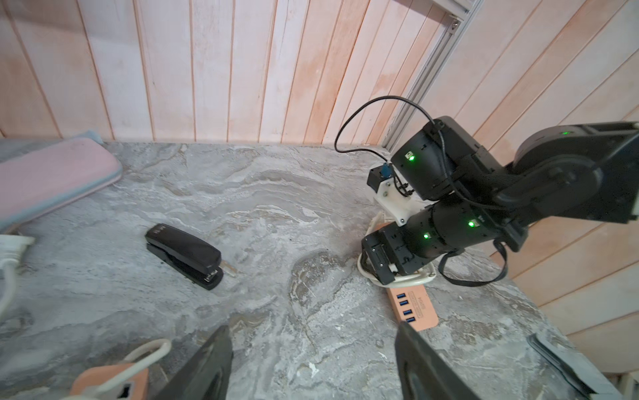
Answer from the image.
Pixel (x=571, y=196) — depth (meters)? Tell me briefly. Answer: Roughly 0.157 meters from the viewpoint.
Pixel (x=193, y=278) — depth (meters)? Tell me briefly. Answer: Roughly 0.277 meters from the viewpoint.
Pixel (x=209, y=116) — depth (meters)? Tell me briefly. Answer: Roughly 0.467 meters from the viewpoint.
